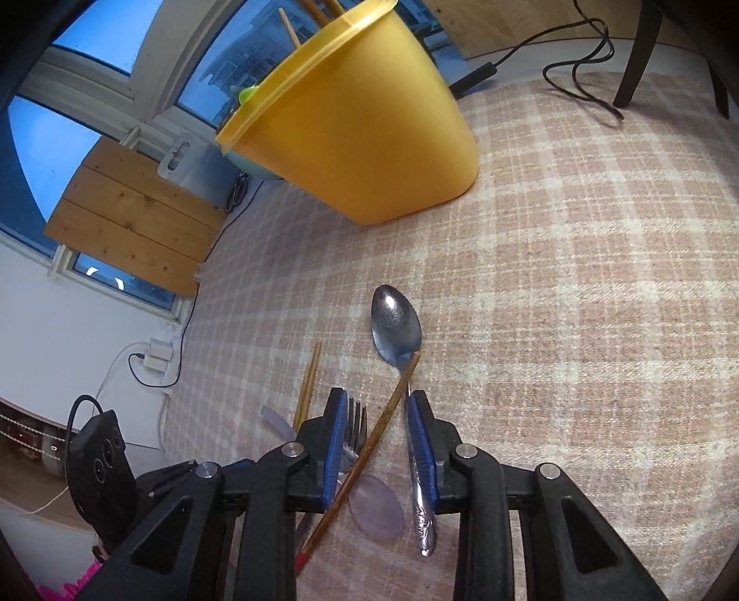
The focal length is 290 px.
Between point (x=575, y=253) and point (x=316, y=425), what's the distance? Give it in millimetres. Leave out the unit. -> 151
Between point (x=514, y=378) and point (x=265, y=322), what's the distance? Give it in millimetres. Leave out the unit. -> 252
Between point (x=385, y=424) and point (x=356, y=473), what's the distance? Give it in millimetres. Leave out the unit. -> 38
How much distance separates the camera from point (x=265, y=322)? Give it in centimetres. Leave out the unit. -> 29.4
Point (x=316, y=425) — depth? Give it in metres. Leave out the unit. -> 0.094
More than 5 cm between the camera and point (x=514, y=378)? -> yes
